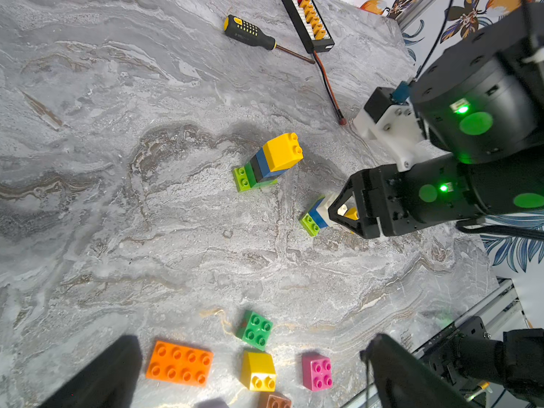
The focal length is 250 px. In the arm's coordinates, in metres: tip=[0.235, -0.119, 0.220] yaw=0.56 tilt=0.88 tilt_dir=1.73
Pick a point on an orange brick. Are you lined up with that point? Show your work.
Orange brick: pixel (180, 363)
Where the gripper would land if it went straight down: (174, 315)
Gap right in the picture ≈ 0.008 m
Gap up in the picture ≈ -0.043 m
Picture right, in the arm's axes = (cos(yaw), sin(yaw)) = (cos(0.56), sin(0.56)) = (0.847, 0.531)
Picture up, in the arm's axes = (-sin(yaw), cos(yaw)) = (-0.531, 0.847)
Move = gap right × picture right + gap up × picture up = 0.008 × (0.847, 0.531) + (-0.043) × (-0.531, 0.847) = (0.030, -0.032) m
New position = tip + move = (0.235, -0.119) + (0.030, -0.032) = (0.265, -0.151) m
Distance to move = √(0.030² + (-0.032)²) = 0.044 m
Lined up (within 0.02 m)? 0.044 ≥ 0.02, so no
